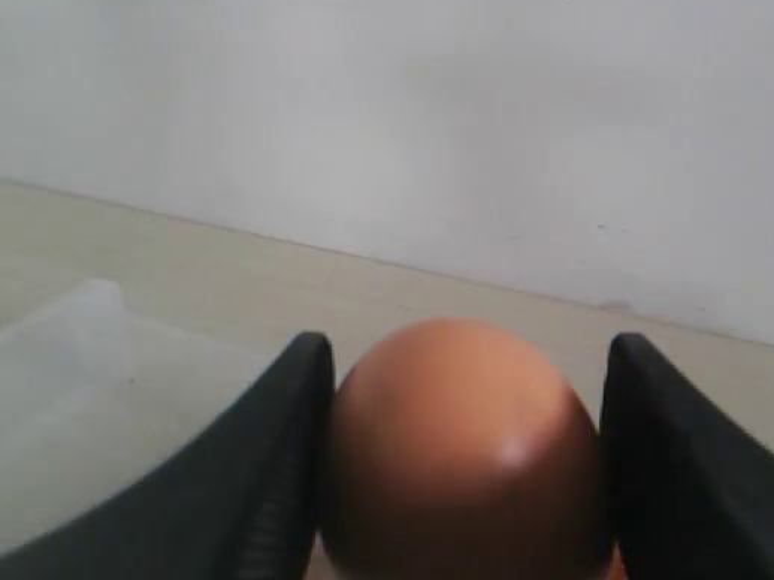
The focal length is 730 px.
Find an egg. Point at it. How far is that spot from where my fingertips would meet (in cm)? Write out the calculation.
Where the fingertips would meet: at (472, 386), depth ≈ 12.0 cm
Egg: at (463, 468), depth ≈ 9.2 cm
Forward = object depth − fingertip depth = 9.2 − 12.0 = -2.8 cm
Right of the fingertips ≈ -0.1 cm
Down from the fingertips ≈ 0.3 cm
Total distance = √(forward² + right² + down²) = √((-2.8)² + (-0.1)² + 0.3²) = 2.8 cm
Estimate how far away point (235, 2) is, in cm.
57.9
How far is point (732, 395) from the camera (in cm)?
44.3
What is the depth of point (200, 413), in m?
0.445
